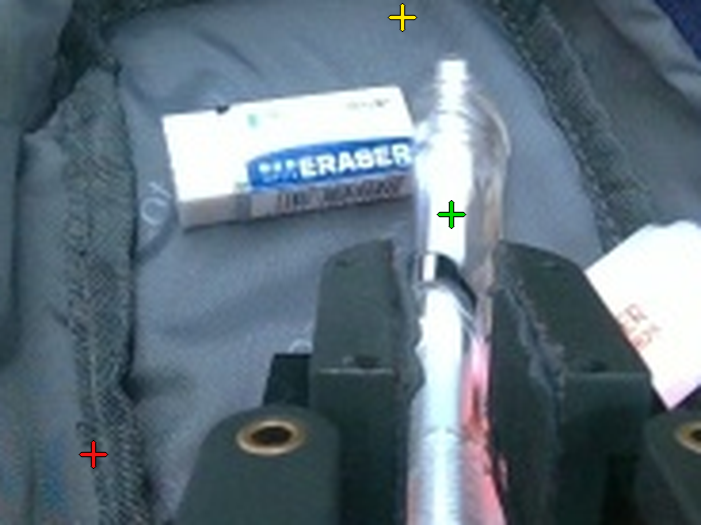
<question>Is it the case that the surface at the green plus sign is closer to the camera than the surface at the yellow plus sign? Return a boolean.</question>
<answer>True</answer>
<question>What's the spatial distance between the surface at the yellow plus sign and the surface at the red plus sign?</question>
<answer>Around 10.2 cm.</answer>
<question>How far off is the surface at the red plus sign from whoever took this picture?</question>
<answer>12.7 cm or so.</answer>
